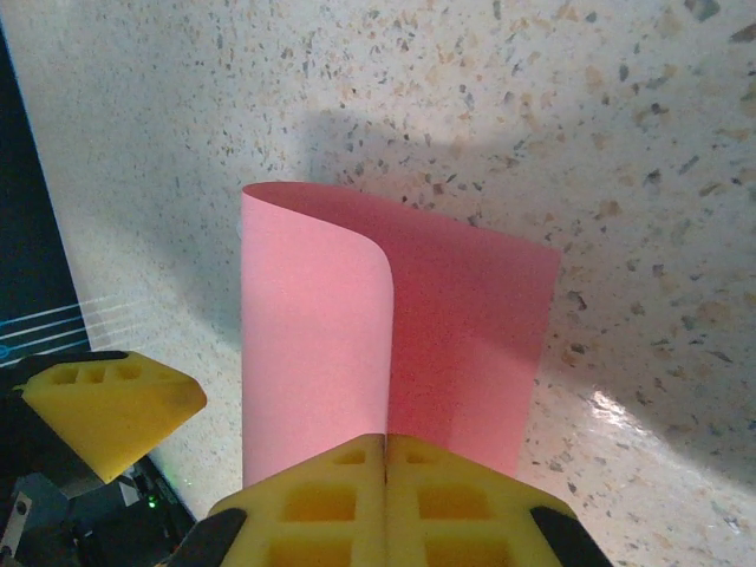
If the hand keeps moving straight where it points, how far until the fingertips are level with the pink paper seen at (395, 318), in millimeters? 16 mm
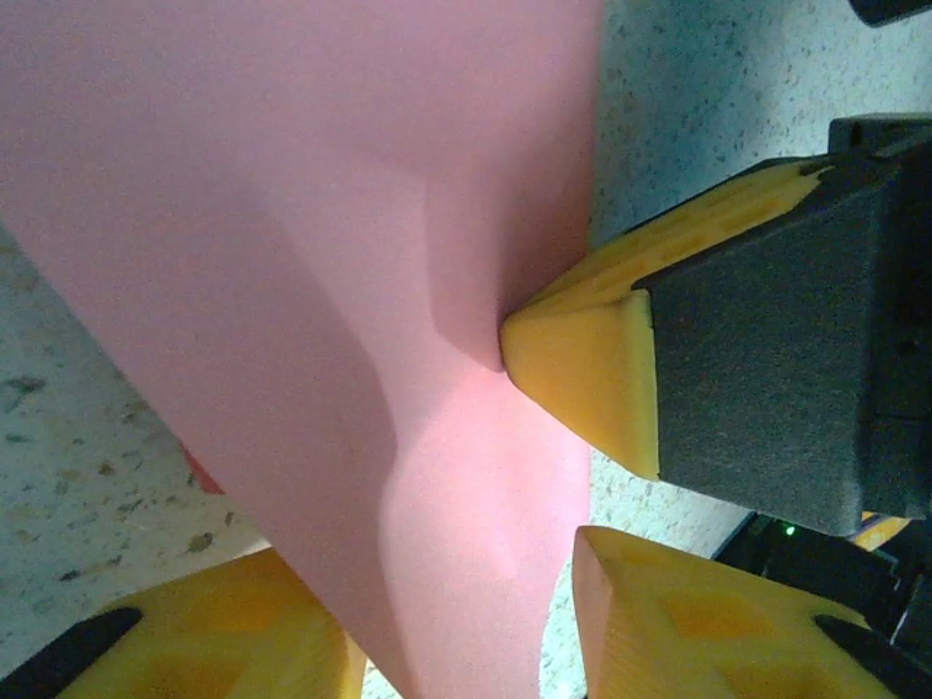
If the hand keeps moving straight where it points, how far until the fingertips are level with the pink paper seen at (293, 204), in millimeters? 13 mm
